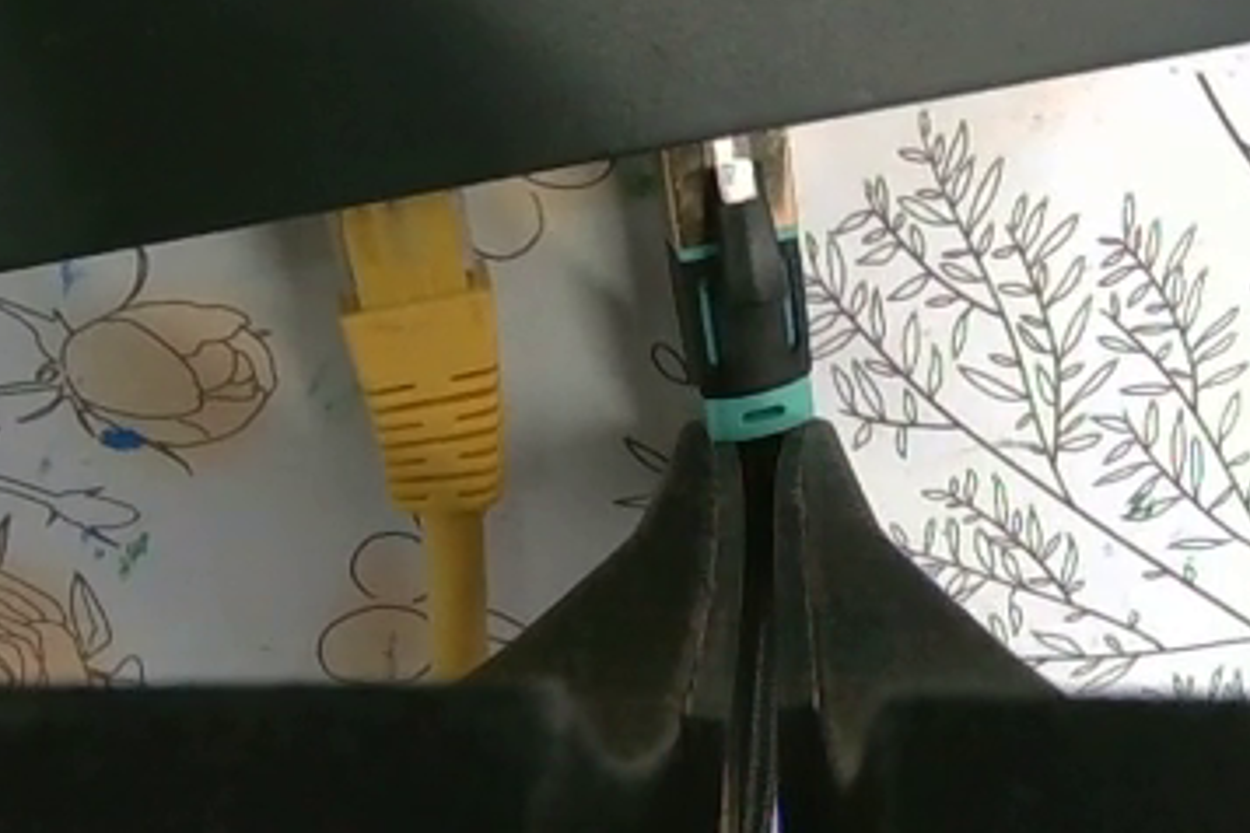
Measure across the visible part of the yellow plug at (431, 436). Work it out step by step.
Real size: about 1.1 cm
Opposite edges: (379, 447), (503, 422)
Size in the image = sqrt((503 - 379)^2 + (447 - 422)^2) = 126 px
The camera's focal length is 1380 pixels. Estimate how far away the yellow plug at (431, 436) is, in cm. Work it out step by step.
Distance from the camera = focal length * real size / size in the image = 1380 * 1.1 / 126 = 12.0 cm
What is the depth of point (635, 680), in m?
0.08
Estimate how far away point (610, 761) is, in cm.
4.1
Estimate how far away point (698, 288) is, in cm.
12.8
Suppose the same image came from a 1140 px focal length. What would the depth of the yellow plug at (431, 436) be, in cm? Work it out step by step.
Distance from the camera = focal length * real size / size in the image = 1140 * 1.1 / 126 = 10.0 cm
